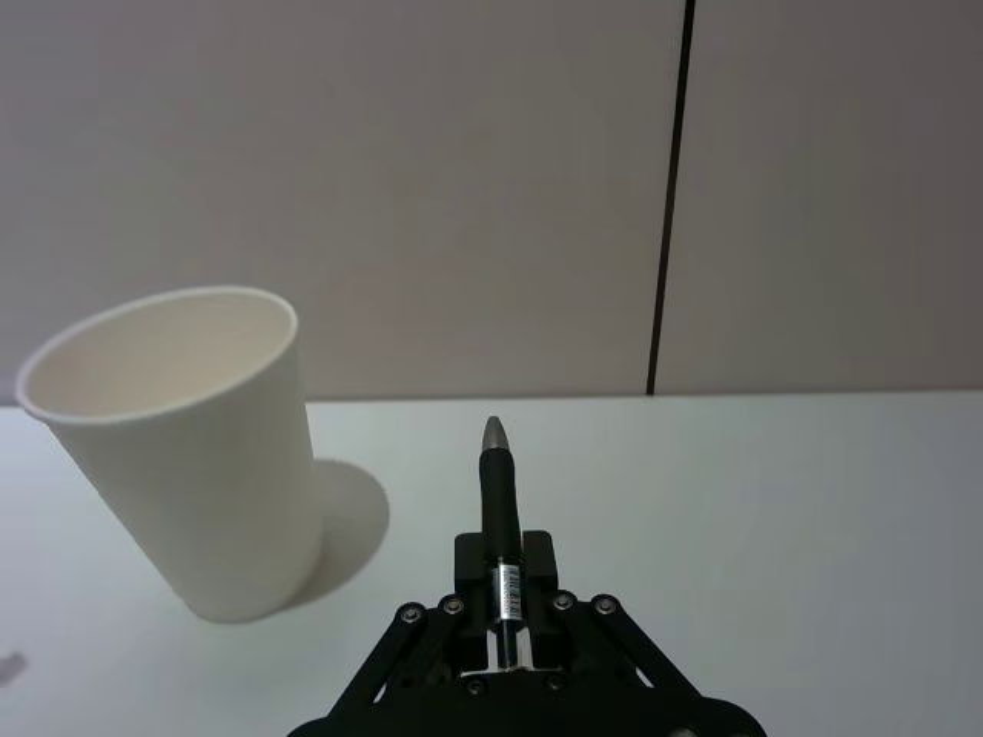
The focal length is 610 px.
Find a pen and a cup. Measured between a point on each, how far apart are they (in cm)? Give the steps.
Pen: pixel (496, 469), depth ≈ 17.7 cm
Cup: pixel (148, 367), depth ≈ 23.7 cm
Offset in the image plane ≈ 14.0 cm
Depth offset = 23.7 - 17.7 = 6.0 cm
Total distance = sqrt(offset in the image plane^2 + depth offset^2) = sqrt(14.0^2 + 6.0^2) = 15.2 cm
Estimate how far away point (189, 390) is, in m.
0.25
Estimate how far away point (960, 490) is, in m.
0.28
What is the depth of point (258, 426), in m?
0.20
